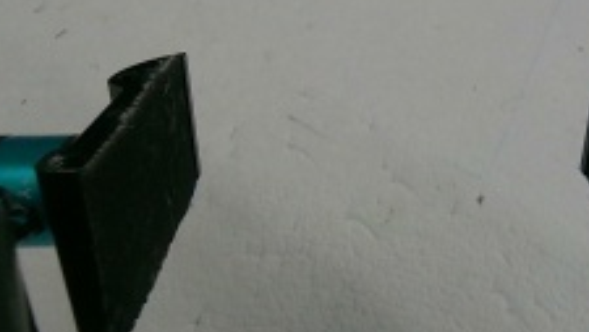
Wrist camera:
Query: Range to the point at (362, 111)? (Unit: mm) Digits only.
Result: 187
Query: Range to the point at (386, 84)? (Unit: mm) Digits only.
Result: 193
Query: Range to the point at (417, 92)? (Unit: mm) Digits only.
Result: 192
